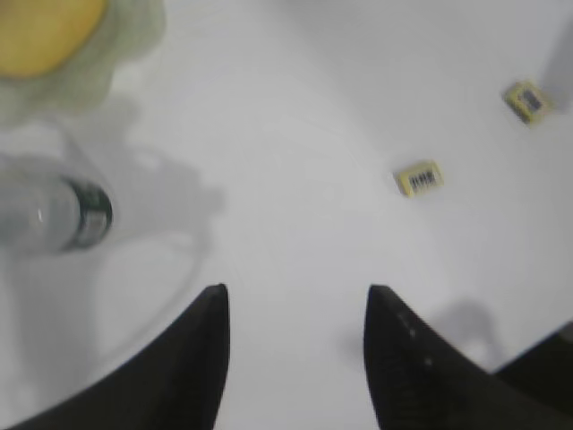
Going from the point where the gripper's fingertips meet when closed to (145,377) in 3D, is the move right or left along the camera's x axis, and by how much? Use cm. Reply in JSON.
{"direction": "left", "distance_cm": 2.6}

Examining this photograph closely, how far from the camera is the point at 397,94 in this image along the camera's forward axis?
37.7 centimetres

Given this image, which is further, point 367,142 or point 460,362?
point 367,142

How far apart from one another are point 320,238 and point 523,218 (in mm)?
171

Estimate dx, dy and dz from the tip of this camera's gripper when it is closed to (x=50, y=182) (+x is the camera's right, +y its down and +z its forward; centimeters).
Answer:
(-15.2, -4.2, 16.1)

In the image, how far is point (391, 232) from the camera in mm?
373

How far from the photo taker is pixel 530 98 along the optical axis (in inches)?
14.39

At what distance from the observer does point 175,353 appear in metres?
0.083

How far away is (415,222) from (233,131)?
174 millimetres

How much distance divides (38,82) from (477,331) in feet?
1.379

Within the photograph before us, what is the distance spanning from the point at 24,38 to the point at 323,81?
0.234 m

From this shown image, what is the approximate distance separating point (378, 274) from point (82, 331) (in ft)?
0.829

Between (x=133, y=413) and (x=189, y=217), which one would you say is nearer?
(x=133, y=413)

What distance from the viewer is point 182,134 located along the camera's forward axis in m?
0.378

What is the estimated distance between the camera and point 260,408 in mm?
368

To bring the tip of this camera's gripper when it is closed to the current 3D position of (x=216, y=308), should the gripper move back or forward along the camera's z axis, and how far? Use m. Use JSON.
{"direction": "back", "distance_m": 0.018}

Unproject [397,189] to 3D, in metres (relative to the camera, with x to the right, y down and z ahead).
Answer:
(0.094, -0.008, 0.374)

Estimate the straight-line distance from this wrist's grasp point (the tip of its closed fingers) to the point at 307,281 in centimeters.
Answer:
25.5

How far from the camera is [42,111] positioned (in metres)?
0.379

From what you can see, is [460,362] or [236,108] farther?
[236,108]

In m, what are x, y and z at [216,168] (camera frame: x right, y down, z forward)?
(-0.061, -0.026, 0.377)

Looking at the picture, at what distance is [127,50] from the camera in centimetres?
38.1

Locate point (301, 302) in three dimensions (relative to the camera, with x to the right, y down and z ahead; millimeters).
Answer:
(12, 87, 371)

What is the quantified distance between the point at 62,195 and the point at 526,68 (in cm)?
37.5

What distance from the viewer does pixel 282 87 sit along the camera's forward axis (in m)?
0.379
